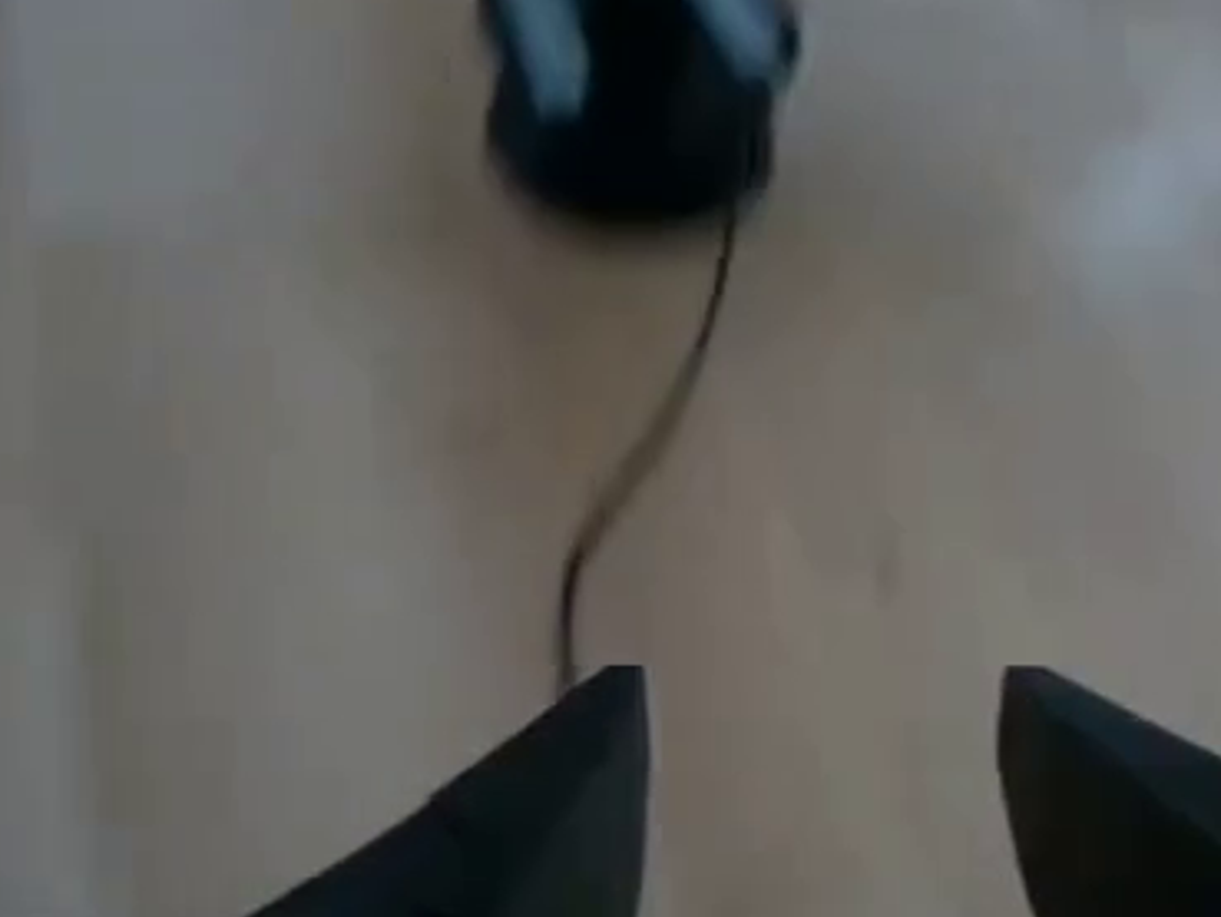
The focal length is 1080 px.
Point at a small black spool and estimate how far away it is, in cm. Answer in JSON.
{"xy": [636, 18], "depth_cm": 22.0}
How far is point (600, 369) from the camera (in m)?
0.22
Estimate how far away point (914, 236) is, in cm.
25.0
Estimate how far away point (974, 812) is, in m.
0.19
